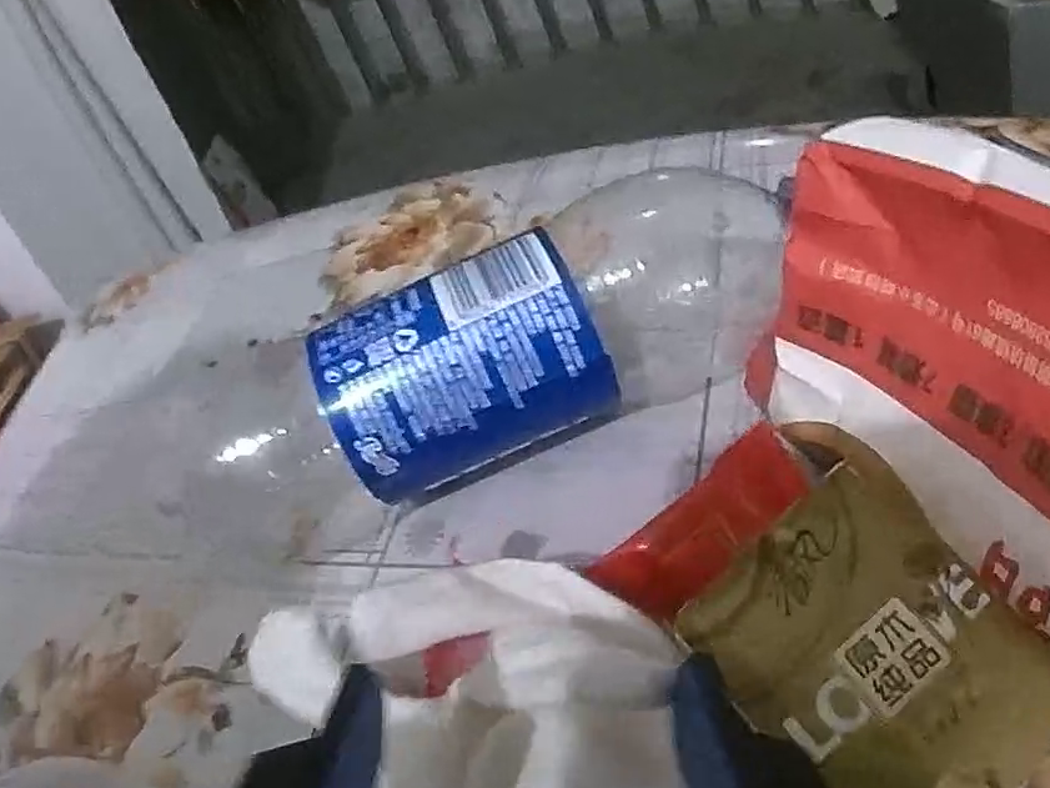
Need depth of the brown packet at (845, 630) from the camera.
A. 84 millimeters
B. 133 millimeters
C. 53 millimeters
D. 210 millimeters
B. 133 millimeters
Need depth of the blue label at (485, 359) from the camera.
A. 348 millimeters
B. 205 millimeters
B. 205 millimeters
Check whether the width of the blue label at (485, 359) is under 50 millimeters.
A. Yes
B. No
B. No
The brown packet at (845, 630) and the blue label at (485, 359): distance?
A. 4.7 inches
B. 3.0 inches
A. 4.7 inches
